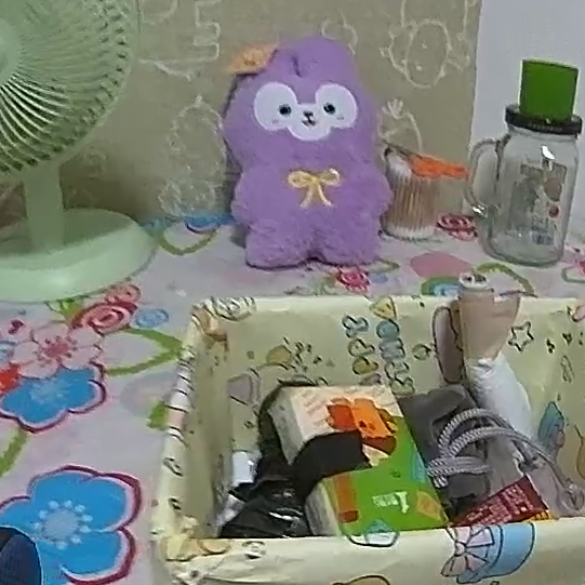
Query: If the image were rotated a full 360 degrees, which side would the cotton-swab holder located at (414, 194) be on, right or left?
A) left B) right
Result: B
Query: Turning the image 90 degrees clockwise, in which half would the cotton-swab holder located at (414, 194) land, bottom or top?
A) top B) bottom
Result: B
